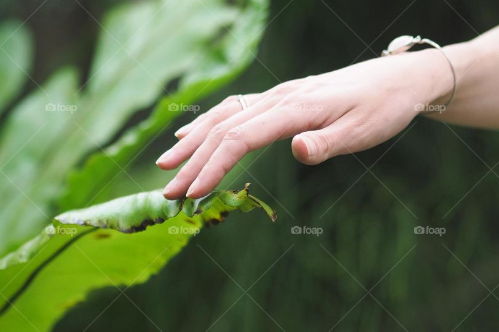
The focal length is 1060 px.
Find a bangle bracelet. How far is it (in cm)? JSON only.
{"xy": [420, 40], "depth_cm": 59.6}
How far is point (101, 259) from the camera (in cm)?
58.0
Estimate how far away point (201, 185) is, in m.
0.473
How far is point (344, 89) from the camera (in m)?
0.525
